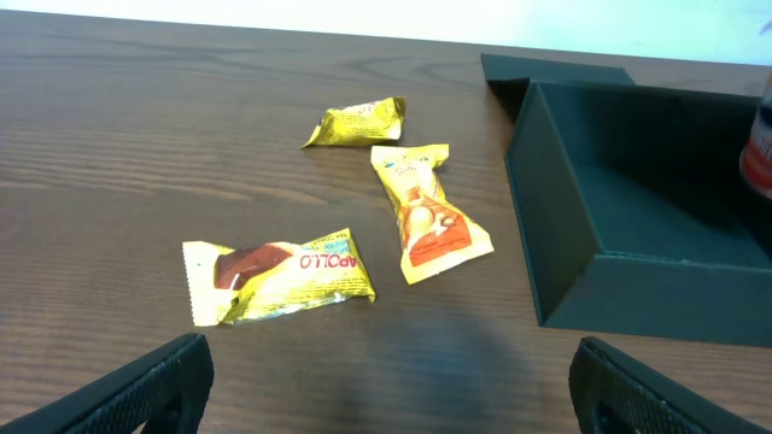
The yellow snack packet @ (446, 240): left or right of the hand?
right
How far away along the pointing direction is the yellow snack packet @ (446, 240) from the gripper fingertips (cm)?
16.9 cm
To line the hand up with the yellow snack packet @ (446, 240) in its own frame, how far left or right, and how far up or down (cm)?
right by 4.1 cm, down by 6.3 cm
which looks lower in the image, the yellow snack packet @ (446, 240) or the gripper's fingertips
the gripper's fingertips
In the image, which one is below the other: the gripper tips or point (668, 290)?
the gripper tips
